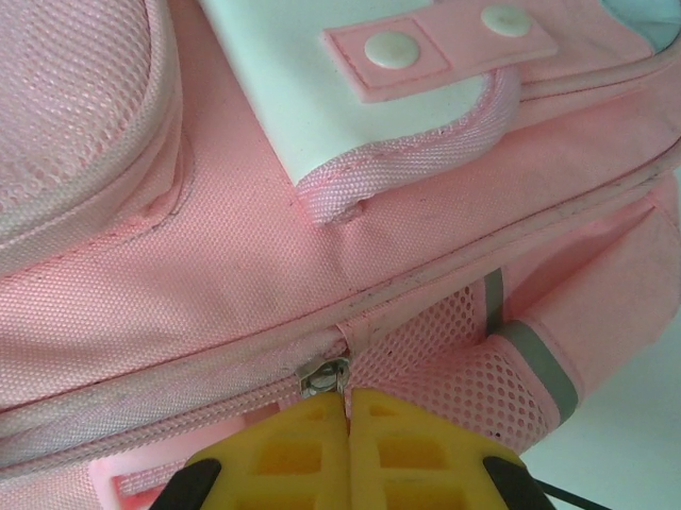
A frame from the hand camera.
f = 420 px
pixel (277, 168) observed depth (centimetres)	10.0
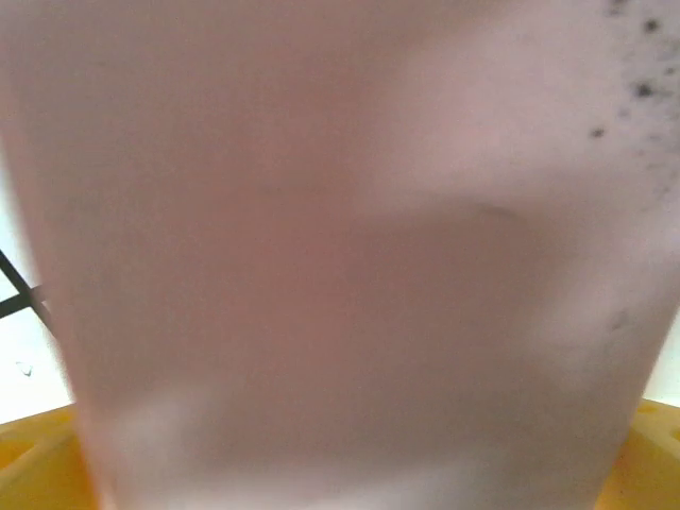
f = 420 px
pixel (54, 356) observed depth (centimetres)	11.4
